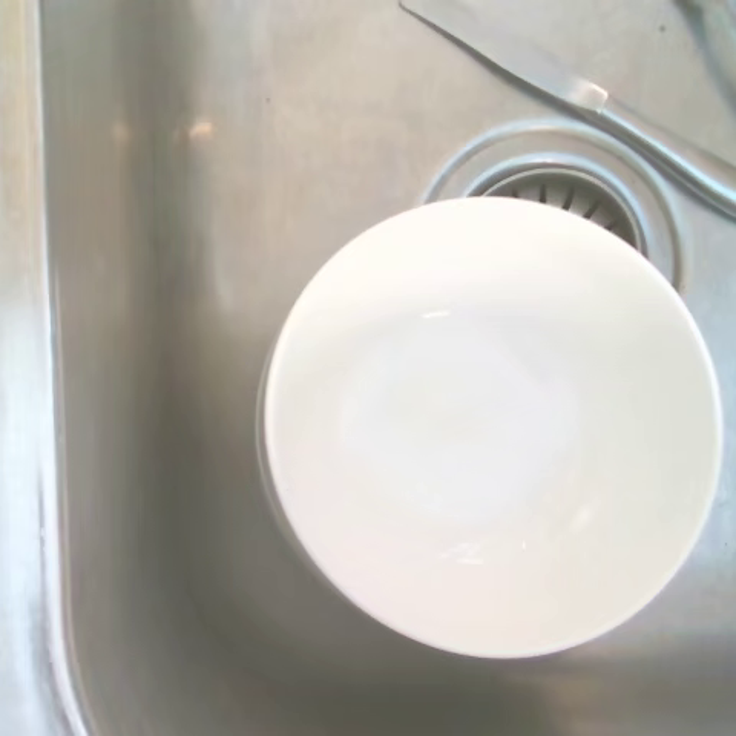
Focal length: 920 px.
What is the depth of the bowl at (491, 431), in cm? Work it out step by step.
Physical size ≈ 15.8 cm
Edges: (492, 198), (492, 657)
Size in pixels = 657 − 198 = 459 px
Depth = focal length × physical size ÷ size in pixels = 920 × 15.8 ÷ 459 = 31.7 cm
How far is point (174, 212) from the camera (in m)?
0.43
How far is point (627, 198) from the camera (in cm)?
43.4
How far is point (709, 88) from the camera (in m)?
0.44
